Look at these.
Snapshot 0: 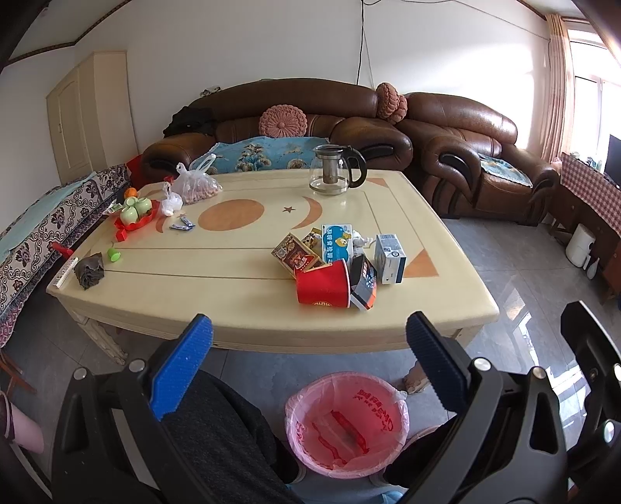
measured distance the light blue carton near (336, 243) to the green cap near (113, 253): 611 mm
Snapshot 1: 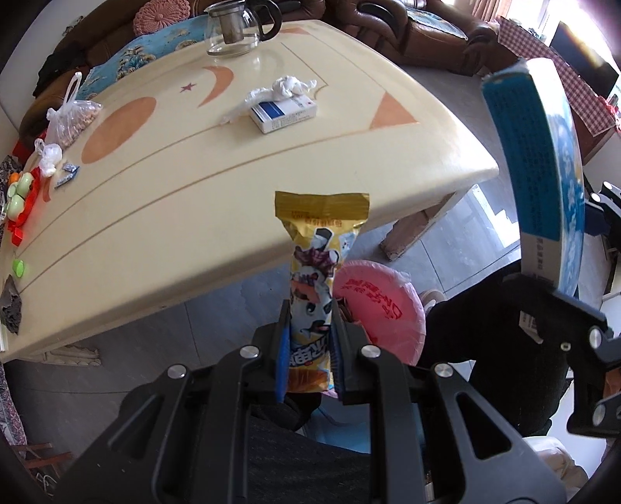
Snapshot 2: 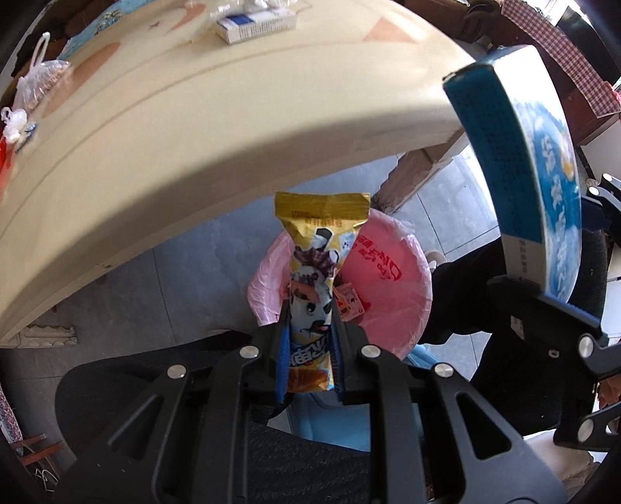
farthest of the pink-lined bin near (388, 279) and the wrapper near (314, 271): the pink-lined bin
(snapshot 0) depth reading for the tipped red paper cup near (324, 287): 376 mm
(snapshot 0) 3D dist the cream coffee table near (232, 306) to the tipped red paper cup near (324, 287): 171 mm
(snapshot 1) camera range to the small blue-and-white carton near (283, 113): 280 mm
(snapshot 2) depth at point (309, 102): 157 mm
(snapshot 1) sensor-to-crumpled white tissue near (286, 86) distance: 271 mm
